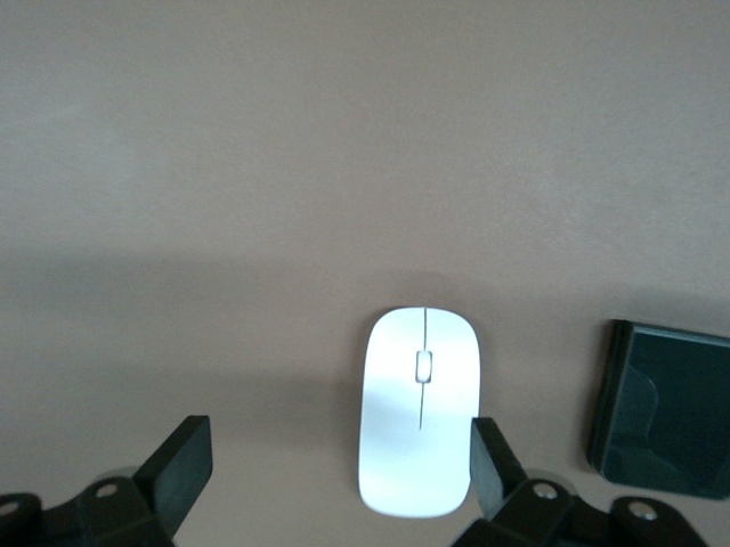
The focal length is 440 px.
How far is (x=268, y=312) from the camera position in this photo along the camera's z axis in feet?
0.767

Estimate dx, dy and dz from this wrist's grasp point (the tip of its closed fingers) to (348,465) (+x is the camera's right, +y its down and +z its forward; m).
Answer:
(-0.001, 0.041, 0.077)

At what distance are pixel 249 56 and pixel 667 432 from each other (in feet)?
0.934

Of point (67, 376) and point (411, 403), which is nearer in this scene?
point (411, 403)

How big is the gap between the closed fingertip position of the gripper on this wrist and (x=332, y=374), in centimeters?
7.4

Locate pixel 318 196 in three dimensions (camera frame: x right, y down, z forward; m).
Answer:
(-0.026, -0.042, 0.228)

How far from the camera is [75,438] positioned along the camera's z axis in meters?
0.241

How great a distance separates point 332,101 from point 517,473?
0.187 m

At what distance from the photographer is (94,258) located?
0.233m

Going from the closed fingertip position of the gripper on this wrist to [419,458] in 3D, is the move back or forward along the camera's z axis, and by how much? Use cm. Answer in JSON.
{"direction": "forward", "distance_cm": 5.3}

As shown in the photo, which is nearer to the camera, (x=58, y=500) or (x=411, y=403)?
(x=411, y=403)

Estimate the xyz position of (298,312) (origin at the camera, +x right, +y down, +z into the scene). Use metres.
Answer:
(-0.037, 0.018, 0.234)

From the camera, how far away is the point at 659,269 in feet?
0.749

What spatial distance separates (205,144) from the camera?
0.227 meters

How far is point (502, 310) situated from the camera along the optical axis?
0.232m

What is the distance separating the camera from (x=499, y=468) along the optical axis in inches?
4.73

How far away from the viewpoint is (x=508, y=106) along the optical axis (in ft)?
0.731

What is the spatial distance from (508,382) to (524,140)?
12.6 centimetres

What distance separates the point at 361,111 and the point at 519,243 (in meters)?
0.106

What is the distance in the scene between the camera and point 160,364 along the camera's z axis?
237 mm

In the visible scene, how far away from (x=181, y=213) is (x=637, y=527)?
0.224 meters

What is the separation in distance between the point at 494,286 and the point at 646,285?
79 mm

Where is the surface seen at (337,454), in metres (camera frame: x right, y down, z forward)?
(-0.017, 0.096, 0.241)

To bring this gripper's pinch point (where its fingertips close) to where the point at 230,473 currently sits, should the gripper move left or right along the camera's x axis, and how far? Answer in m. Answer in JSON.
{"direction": "left", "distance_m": 0.065}
